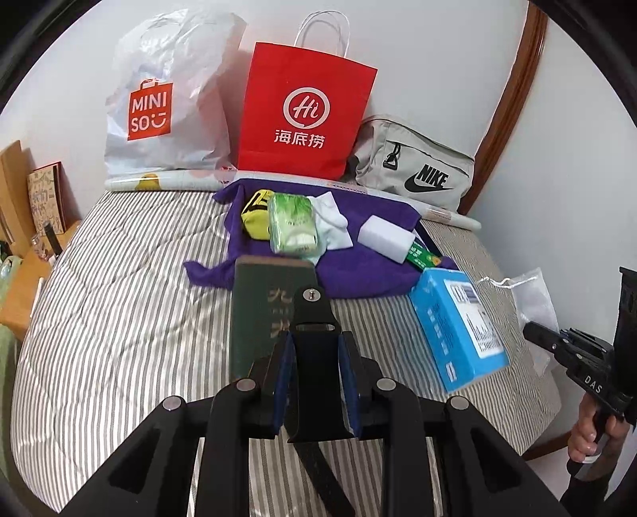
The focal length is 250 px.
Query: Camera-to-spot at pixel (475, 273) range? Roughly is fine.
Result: Looks like 44 cm.
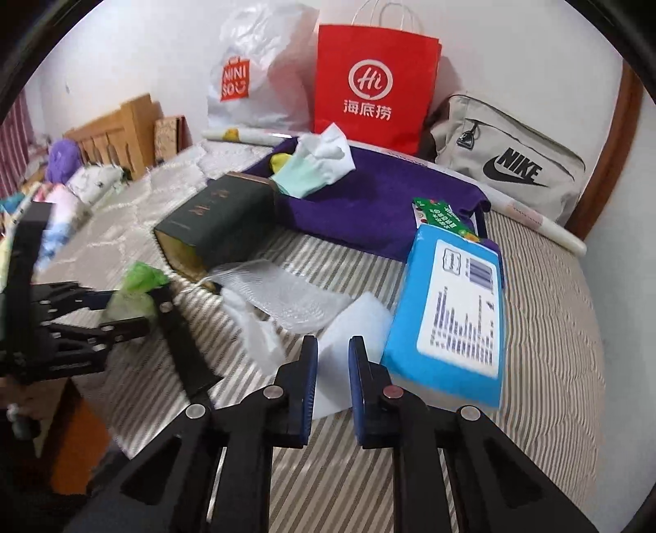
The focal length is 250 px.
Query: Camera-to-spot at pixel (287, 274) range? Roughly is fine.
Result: Looks like 24 cm.
